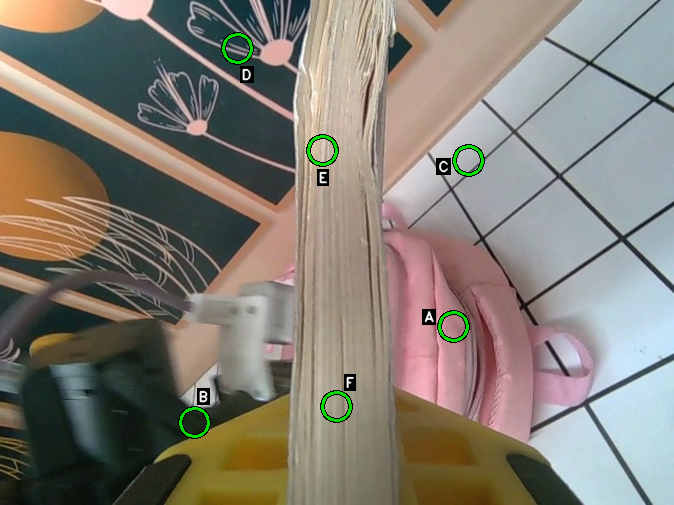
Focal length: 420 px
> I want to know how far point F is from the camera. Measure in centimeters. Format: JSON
{"answer_cm": 5.7}
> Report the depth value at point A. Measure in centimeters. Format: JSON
{"answer_cm": 31.3}
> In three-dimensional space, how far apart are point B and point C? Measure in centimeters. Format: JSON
{"answer_cm": 45.8}
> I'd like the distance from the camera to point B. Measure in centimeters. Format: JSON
{"answer_cm": 21.6}
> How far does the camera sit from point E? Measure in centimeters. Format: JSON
{"answer_cm": 7.0}
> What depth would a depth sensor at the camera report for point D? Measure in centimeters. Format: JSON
{"answer_cm": 51.3}
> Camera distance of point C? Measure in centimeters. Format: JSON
{"answer_cm": 53.9}
